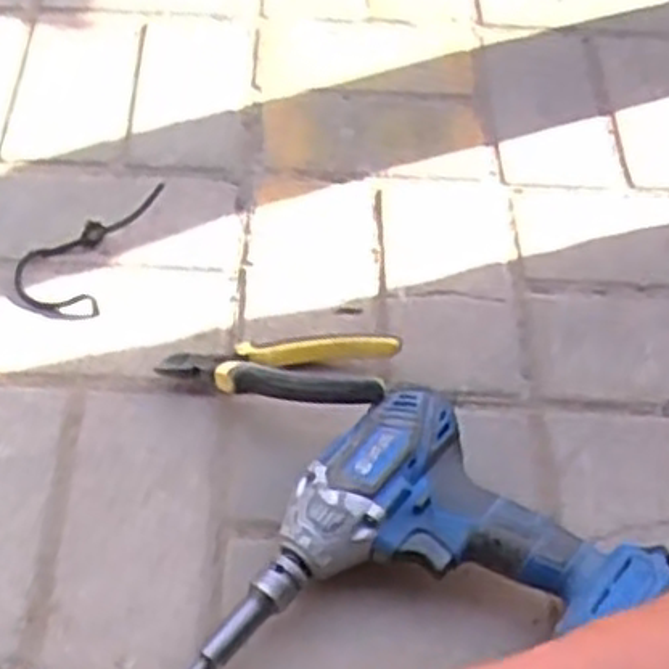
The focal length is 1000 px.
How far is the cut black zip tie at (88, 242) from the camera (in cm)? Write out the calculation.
Edges: (14, 269), (162, 190)
True size ≈ 12.1 cm
Apparent size = sqrt((162 - 14)^2 + (269 - 190)^2) = 168 px
Depth = focal length * true size / apparent size = 1000 * 12.1 / 168 = 72.0 cm
